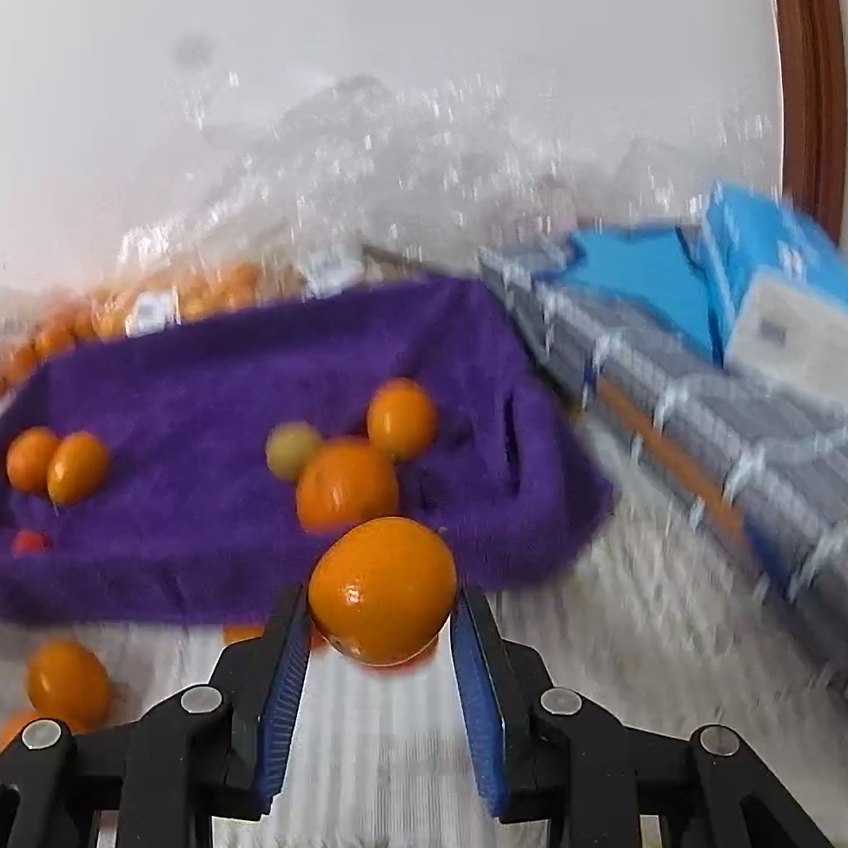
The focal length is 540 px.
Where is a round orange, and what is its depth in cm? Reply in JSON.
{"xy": [382, 592], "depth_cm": 10.5}
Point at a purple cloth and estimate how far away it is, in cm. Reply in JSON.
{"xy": [155, 395], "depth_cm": 33.8}
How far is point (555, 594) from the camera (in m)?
0.18
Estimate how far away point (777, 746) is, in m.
0.12
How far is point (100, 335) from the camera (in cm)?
43.4
